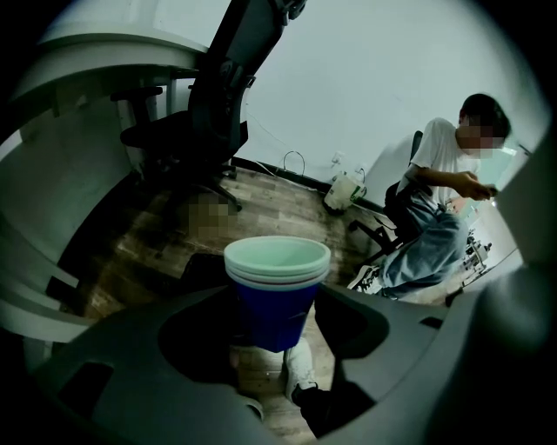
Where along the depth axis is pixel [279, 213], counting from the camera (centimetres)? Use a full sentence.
From the viewpoint of this photo, pixel [279, 213] is 91.3 cm away.
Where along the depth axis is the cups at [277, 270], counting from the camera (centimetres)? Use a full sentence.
From the viewpoint of this photo, the cups at [277, 270] is 5.9 cm away.
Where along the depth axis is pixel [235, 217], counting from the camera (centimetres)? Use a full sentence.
From the viewpoint of this photo, pixel [235, 217] is 78.1 cm away.
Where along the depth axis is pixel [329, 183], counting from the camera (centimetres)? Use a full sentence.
From the viewpoint of this photo, pixel [329, 183] is 122.6 cm away.
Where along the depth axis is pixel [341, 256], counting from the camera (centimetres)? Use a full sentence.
From the viewpoint of this photo, pixel [341, 256] is 82.9 cm away.
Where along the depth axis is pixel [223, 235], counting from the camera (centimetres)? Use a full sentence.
From the viewpoint of this photo, pixel [223, 235] is 67.8 cm away.
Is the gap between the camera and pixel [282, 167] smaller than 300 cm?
Yes
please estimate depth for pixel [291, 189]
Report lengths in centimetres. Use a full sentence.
The range from the camera to pixel [291, 189] is 114.5 cm.
